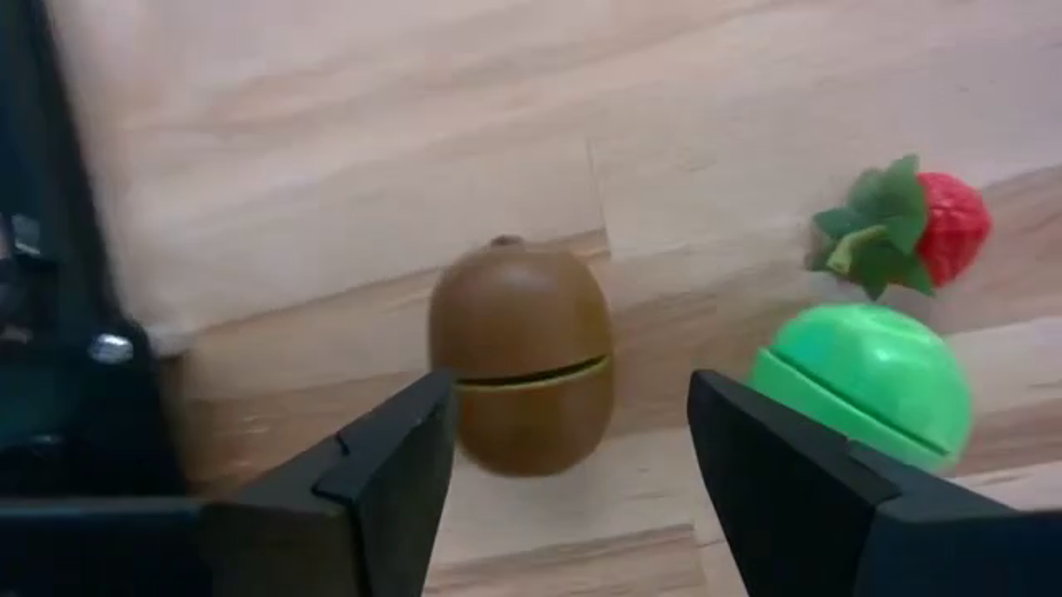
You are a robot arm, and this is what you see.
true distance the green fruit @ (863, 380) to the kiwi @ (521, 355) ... 8.2 centimetres
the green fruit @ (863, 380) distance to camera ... 12.6 centimetres
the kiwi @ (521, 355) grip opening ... 5.2 centimetres
